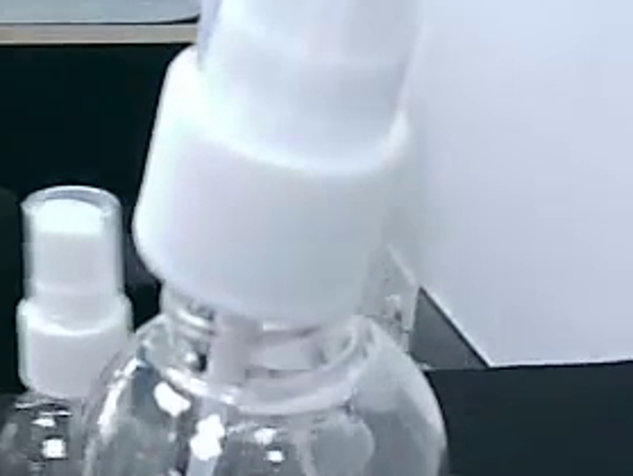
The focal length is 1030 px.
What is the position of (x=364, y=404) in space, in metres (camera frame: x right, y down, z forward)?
(0.005, 0.018, 0.110)

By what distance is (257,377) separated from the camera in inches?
4.16

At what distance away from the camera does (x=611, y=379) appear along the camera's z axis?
0.42 m

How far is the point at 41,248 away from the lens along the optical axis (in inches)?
8.46

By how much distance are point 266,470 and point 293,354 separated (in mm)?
13

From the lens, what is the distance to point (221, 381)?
0.349 ft

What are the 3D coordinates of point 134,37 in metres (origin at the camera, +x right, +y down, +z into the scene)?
(-0.277, -0.303, 1.593)

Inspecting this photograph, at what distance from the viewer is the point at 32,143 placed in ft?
5.78

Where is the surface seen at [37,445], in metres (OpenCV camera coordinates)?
(-0.064, 0.047, 0.229)

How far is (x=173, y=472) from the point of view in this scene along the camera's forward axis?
4.28 inches

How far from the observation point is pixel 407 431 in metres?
0.11

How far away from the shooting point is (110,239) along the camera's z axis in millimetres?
220

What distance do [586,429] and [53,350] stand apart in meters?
0.23

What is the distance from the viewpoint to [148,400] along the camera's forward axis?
0.11 m
